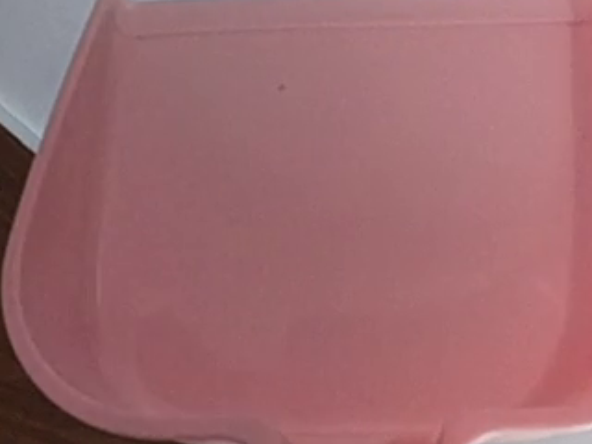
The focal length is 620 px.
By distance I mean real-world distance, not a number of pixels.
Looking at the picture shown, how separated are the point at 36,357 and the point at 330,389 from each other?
0.059m

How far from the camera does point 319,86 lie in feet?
0.516

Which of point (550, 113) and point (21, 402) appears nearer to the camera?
point (550, 113)

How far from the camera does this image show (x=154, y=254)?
143 millimetres

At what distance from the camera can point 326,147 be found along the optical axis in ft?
0.492

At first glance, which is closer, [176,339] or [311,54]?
[176,339]

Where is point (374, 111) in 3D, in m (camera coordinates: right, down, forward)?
(0.019, -0.027, 0.153)

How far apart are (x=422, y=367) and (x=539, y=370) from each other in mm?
26

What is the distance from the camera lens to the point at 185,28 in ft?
0.551

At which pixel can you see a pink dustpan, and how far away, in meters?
(359, 235), 0.140 meters

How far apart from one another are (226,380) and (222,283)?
0.071ft

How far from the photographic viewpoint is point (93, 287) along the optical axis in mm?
139

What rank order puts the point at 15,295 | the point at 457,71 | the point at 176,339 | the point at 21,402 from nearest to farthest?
the point at 15,295 → the point at 176,339 → the point at 457,71 → the point at 21,402

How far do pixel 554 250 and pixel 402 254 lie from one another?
1.40 inches

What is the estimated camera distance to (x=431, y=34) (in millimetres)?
160

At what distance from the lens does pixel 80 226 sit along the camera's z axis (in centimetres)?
13.7

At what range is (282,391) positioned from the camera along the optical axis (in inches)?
4.99

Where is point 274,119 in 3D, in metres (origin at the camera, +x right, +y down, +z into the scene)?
(-0.005, -0.026, 0.155)
